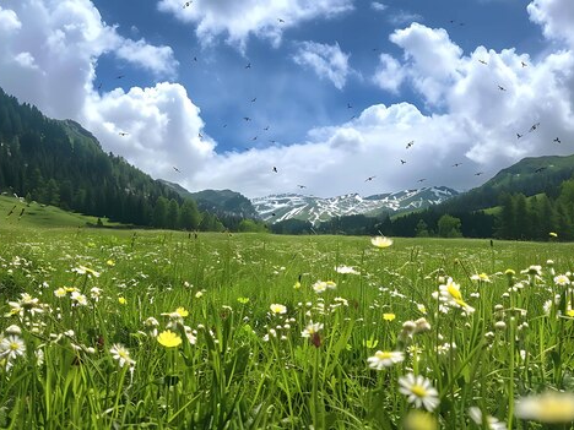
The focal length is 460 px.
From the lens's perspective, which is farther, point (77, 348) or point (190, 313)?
point (190, 313)

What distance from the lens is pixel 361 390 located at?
2.72m

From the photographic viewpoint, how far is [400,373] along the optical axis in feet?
7.30

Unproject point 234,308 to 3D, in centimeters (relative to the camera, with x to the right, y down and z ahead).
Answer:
(-60, 108, 534)

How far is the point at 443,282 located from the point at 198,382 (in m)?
1.72

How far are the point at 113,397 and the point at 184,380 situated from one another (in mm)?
362

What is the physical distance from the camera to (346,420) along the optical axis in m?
2.13

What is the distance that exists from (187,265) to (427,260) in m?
7.92

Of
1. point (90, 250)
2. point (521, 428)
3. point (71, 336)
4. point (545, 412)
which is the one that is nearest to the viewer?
point (545, 412)

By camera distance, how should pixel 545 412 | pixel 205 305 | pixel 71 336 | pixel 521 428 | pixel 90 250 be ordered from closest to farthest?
pixel 545 412
pixel 521 428
pixel 71 336
pixel 205 305
pixel 90 250

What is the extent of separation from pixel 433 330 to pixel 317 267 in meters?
7.61

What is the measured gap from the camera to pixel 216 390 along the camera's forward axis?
2.11 m

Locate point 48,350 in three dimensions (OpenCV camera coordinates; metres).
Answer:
(-1.13, 0.64, 2.18)

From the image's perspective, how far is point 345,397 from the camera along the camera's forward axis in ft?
9.15

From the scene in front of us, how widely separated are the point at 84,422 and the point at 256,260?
36.1ft

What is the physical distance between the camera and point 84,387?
2.19 meters

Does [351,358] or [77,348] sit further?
[351,358]

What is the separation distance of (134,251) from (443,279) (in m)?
11.7

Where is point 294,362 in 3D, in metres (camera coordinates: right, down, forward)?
(0.05, 0.95, 2.96)

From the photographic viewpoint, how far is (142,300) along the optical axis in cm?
568

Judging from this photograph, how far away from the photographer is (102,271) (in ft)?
23.3

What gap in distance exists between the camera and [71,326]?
3166 mm
